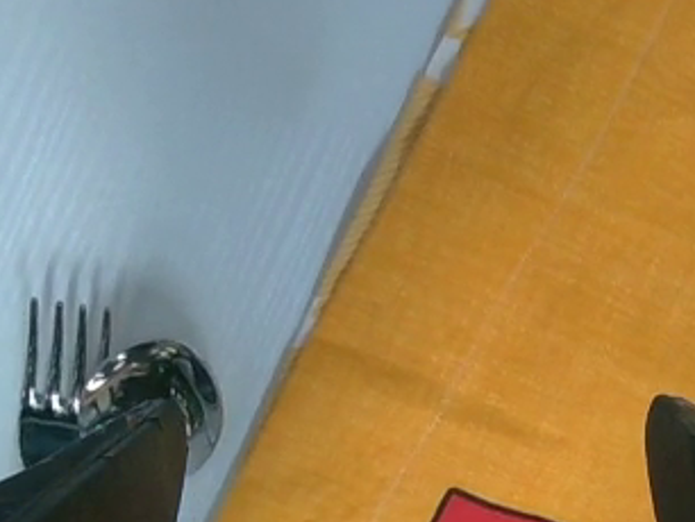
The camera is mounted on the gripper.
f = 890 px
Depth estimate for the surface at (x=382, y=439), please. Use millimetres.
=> 281
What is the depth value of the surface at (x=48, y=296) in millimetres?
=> 267
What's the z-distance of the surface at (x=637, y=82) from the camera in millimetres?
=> 256
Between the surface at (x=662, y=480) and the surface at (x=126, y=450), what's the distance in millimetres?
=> 83
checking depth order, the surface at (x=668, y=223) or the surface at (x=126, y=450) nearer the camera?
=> surface at (x=126, y=450)
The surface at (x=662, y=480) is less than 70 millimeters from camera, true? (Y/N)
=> N
